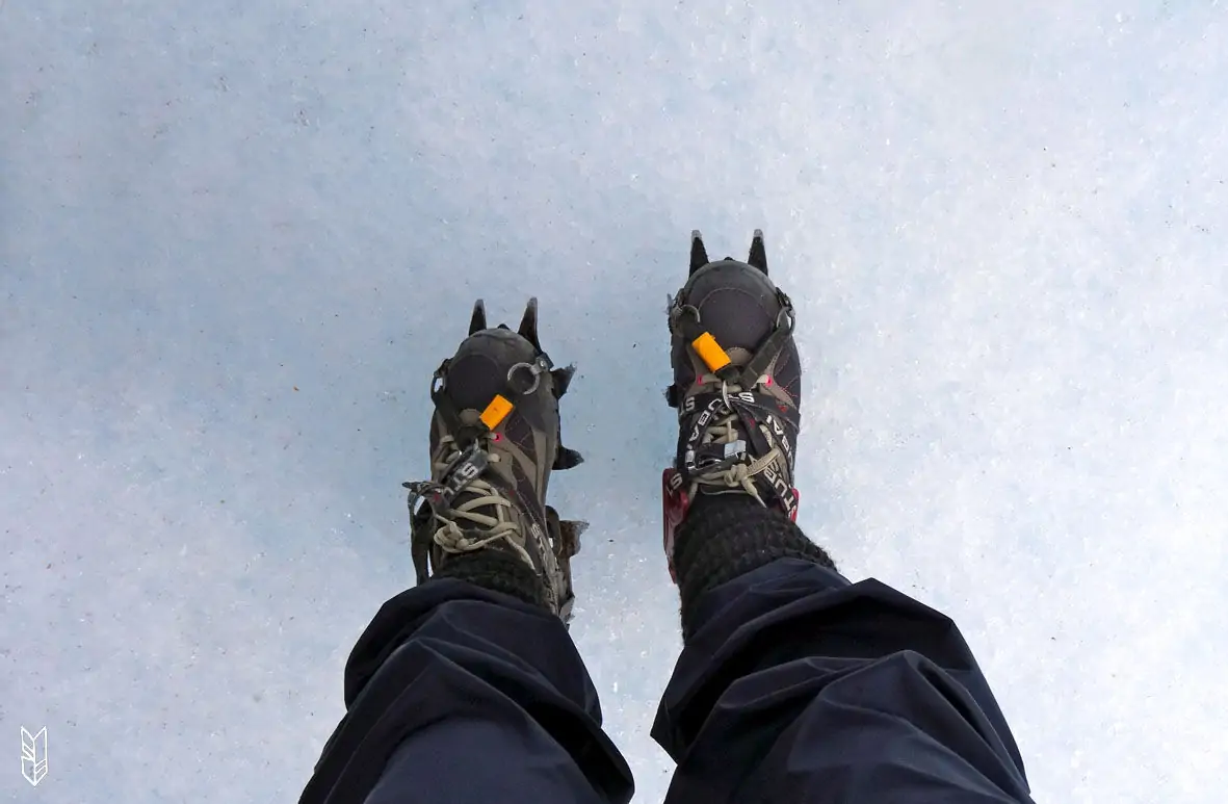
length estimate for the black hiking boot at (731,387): 12 inches
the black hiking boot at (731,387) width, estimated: 4 inches
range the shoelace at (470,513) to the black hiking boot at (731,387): 9 inches
